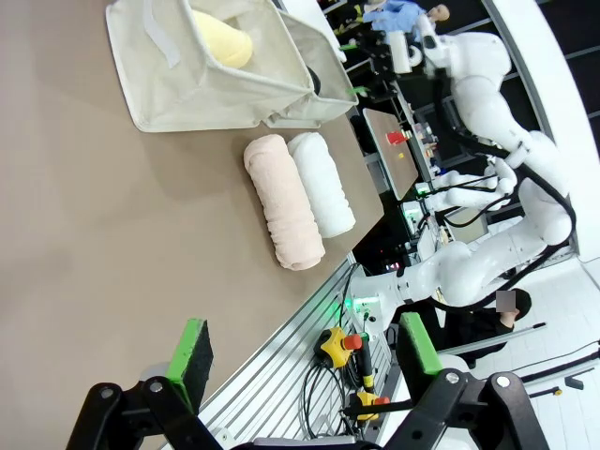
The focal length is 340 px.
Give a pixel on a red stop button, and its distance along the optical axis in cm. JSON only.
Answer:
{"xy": [349, 344], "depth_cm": 79.5}

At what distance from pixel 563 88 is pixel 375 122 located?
9.835 ft

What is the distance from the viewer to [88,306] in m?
0.265

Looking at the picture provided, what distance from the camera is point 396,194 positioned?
198.3 centimetres

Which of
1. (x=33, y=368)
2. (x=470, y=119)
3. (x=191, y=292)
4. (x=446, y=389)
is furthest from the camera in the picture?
(x=470, y=119)

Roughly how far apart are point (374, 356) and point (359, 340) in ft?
1.108

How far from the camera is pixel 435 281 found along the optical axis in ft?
3.085

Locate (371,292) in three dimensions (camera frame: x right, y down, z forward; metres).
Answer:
(0.224, 0.192, 1.027)

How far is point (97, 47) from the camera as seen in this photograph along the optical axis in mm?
333

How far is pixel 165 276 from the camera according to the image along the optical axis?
352mm

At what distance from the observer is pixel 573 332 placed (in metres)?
2.165

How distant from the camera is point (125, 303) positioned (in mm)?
300

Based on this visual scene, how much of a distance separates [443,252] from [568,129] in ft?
12.131

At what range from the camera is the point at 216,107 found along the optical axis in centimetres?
43.3

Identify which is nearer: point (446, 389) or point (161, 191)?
point (446, 389)

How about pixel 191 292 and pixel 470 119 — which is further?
pixel 470 119

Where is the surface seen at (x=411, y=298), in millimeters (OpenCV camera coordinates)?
(338, 207, 979)

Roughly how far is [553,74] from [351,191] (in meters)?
3.979
